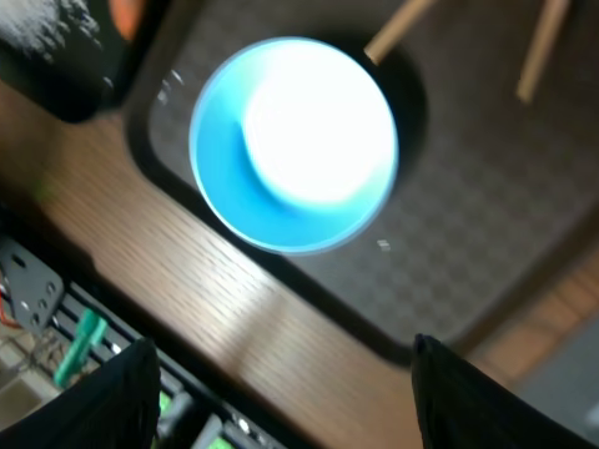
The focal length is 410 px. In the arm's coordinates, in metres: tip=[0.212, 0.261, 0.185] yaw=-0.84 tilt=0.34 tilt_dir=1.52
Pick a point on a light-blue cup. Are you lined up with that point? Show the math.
Light-blue cup: pixel (290, 225)
Spot straight below the gripper: (339, 236)
Offset right in the image ≈ -0.035 m
Offset up in the image ≈ -0.001 m
Image right, in the arm's axes = (cos(yaw), sin(yaw)) = (cos(-0.84), sin(-0.84)) = (0.667, -0.745)
Image up, in the arm's axes = (-sin(yaw), cos(yaw)) = (0.745, 0.667)
Move = offset right · image right + offset up · image up = -0.035 · (0.667, -0.745) + (-0.001) · (0.745, 0.667) = (-0.024, 0.025) m
Goal = tip + move = (0.212, 0.261) + (-0.024, 0.025) = (0.188, 0.286) m
Length of the move = √((-0.024)² + 0.025²) = 0.035 m
Lined up (within 0.02 m)? 0.035 ≥ 0.02, so no
